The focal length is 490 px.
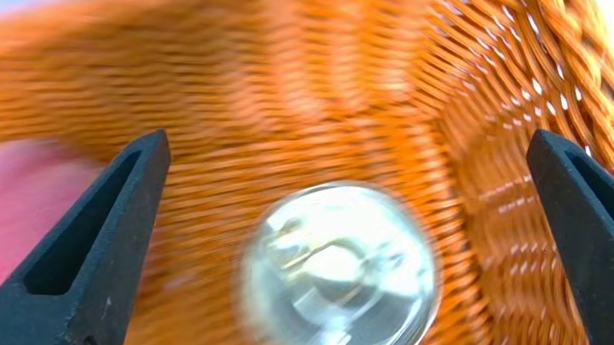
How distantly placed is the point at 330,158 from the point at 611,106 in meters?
0.112

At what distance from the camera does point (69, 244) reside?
8.5 centimetres

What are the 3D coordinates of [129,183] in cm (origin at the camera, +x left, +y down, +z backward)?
(3.5, 0.2, -9.7)

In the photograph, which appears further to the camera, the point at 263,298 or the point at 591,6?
the point at 263,298

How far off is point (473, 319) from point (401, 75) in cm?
10.6

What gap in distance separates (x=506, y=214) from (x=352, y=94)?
80 millimetres

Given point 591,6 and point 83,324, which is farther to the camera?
point 591,6

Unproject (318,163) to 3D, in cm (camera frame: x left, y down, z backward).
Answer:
(-0.5, -0.4, -21.9)

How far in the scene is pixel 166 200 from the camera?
21.9 centimetres

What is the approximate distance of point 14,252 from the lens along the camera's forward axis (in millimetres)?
150

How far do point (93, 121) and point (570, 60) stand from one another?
17.2cm

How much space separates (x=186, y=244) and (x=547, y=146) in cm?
15.5

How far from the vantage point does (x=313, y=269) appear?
0.570 feet

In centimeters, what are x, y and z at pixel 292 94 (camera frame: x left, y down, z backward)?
(0.6, -3.3, -20.8)

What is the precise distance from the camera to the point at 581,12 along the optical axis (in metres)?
0.141

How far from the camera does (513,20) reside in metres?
0.158

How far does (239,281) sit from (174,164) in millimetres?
60

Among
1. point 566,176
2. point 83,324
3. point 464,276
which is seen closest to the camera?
point 83,324

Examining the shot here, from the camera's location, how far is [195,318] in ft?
0.692

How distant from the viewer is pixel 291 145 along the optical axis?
0.221 metres

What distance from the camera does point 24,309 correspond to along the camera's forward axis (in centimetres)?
7.0

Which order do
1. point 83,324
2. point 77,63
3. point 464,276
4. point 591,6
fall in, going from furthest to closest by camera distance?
point 464,276, point 77,63, point 591,6, point 83,324

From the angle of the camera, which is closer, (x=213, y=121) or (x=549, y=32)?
(x=549, y=32)
